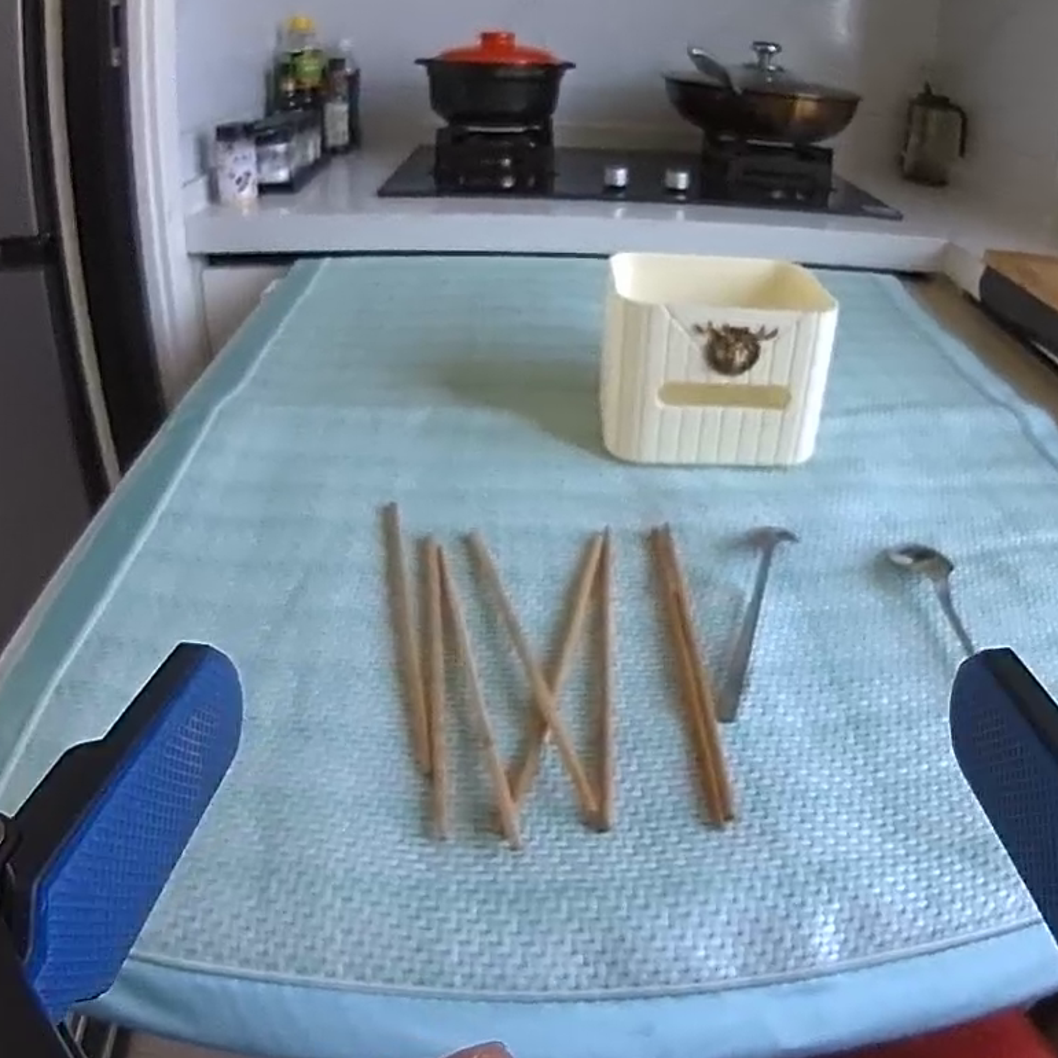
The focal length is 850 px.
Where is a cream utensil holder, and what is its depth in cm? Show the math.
Pixel: (716, 356)
Edge pixels: (603, 356), (828, 367)
Apparent size = √((828 - 603)² + (367 - 356)²) = 225 px
True size ≈ 16.3 cm
Depth = focal length · true size / apparent size = 850 · 16.3 / 225 = 61.6 cm
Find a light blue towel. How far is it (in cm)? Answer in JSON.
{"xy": [875, 849], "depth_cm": 32.7}
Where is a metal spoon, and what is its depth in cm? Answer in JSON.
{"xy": [937, 599], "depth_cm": 49.3}
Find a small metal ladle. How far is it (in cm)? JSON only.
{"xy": [750, 623], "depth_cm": 45.7}
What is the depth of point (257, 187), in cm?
111.7
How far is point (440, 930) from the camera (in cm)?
28.6
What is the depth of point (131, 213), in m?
0.937
